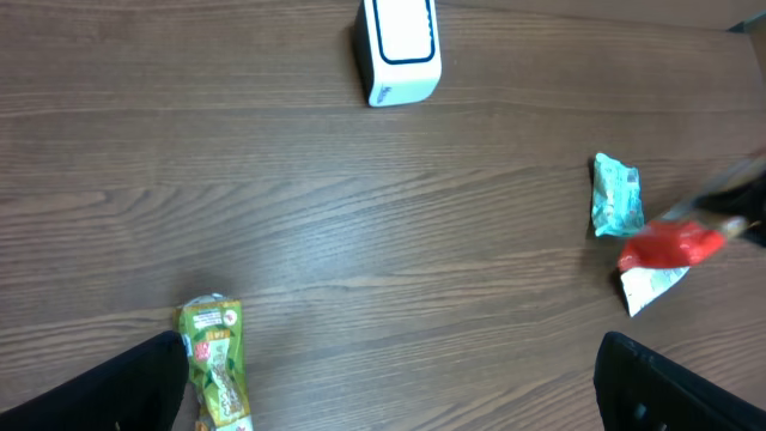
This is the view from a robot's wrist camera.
Q: Which direction and how far sideways to align the fingertips with the packet near (x=208, y=317)? Use mm.
A: 161 millimeters to the left.
Q: remaining end effector advance to the packet near (x=208, y=317)? Use mm.
A: 206 millimeters.
